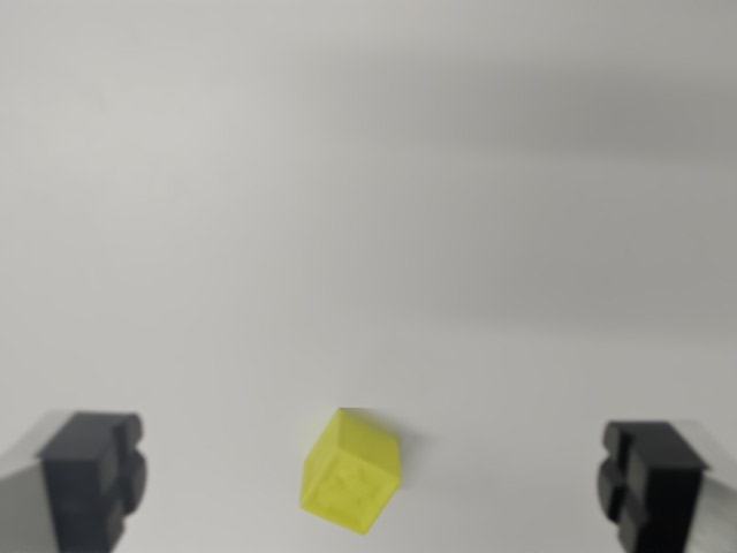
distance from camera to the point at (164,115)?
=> About 38.3 centimetres
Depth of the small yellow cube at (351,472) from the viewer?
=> About 41.1 centimetres
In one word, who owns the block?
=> Unknown
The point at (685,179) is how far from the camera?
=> About 40.7 centimetres
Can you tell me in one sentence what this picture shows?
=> A yellow cube-like block sits on a plain pale grey surface, with the two dark fingers of a gripper reaching in at the lower left and right.
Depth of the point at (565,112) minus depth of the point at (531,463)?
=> About -8.7 centimetres
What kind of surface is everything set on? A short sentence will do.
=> It's a smooth, plain, light grey surface with some soft shadows across it.
